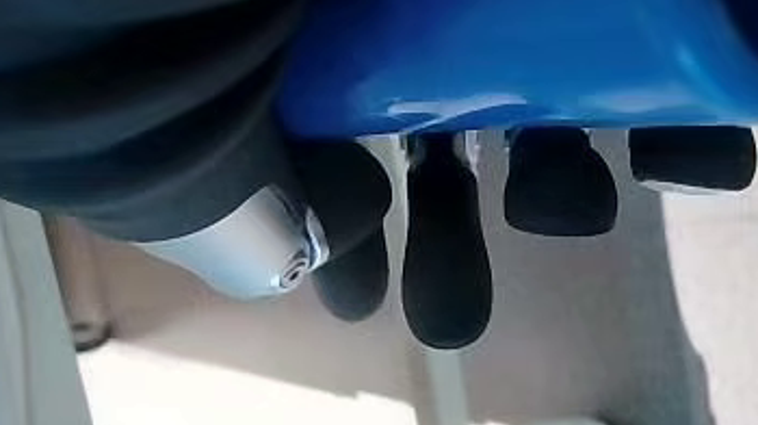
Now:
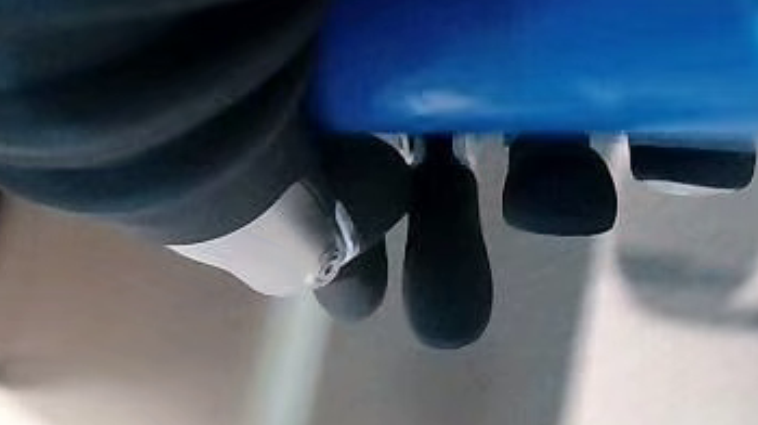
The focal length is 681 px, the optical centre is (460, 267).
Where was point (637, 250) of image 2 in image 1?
hidden
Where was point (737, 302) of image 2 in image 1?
out of view
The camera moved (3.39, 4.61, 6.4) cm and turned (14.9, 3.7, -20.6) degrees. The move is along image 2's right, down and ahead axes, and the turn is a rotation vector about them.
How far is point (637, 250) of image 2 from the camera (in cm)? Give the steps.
Same point in image 1: hidden, so can't triangulate
Depth: about 49.2 cm
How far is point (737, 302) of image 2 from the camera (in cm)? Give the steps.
Same point in image 1: out of view, so can't triangulate
Depth: about 44.6 cm
